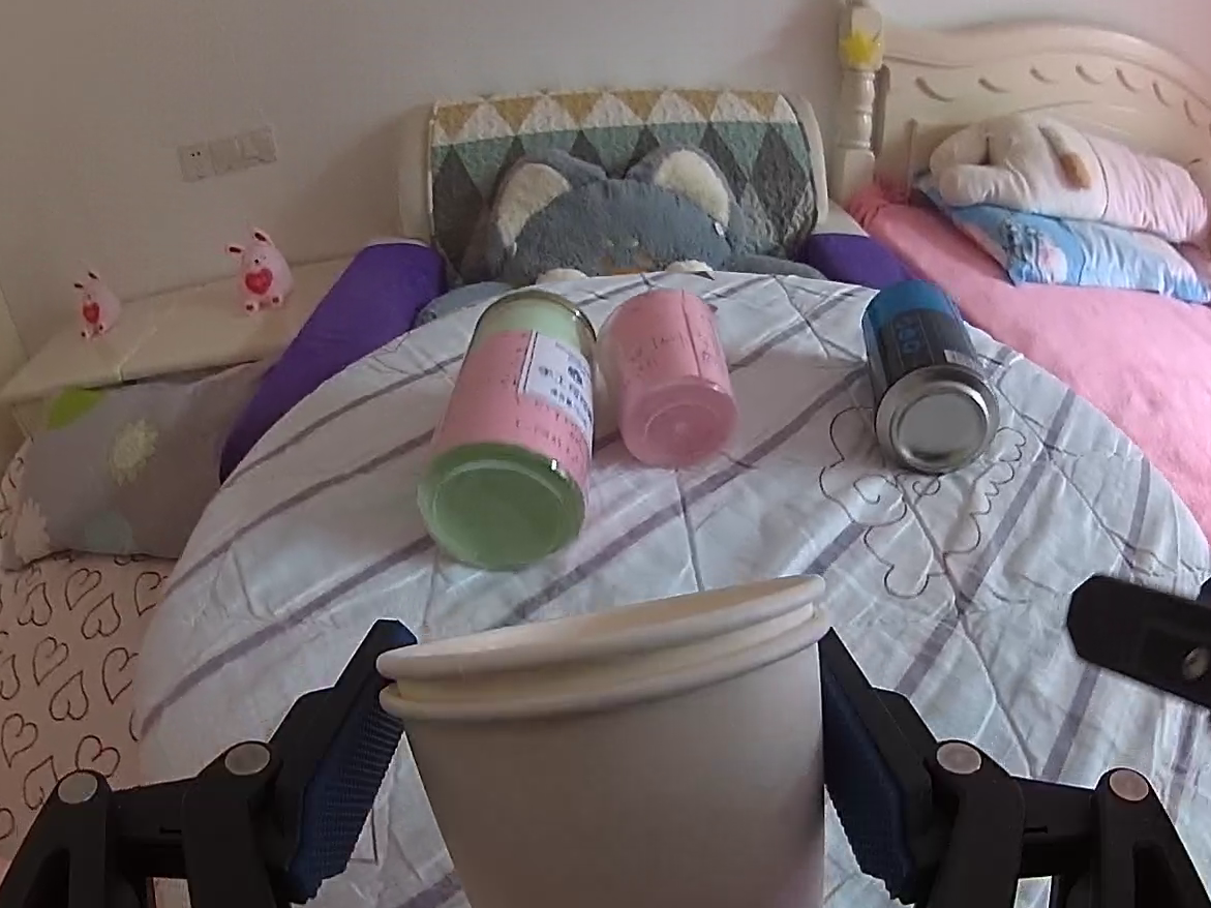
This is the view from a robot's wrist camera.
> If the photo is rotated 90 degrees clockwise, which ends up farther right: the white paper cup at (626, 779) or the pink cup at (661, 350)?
The pink cup
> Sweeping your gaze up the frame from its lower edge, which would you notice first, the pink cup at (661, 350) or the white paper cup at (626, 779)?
The white paper cup
